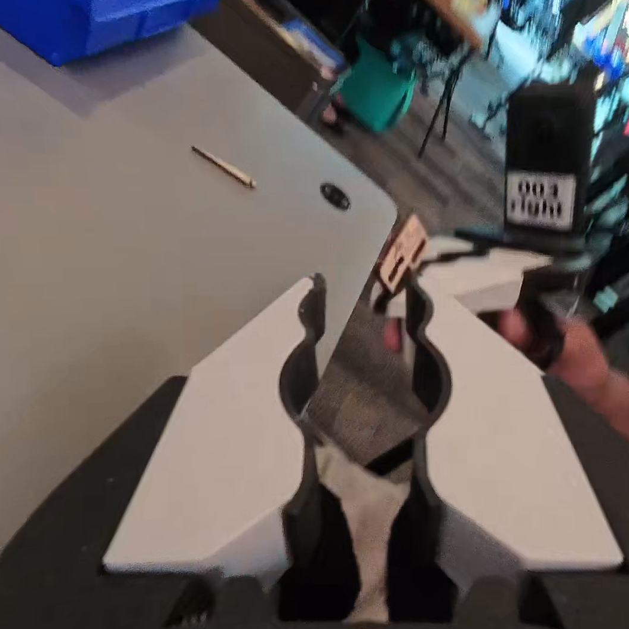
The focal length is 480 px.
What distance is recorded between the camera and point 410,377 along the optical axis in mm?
1415

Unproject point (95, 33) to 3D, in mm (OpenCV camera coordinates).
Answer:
(-134, -178, 333)

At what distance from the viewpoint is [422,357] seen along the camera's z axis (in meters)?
0.101

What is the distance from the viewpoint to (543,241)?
250 mm

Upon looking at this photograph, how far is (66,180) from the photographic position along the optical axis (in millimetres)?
302

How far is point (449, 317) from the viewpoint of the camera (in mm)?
109

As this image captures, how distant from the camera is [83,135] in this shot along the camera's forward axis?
0.330 meters

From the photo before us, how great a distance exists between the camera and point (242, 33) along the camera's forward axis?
1.357m

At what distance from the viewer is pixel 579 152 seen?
24.1 cm

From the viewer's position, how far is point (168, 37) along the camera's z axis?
458mm
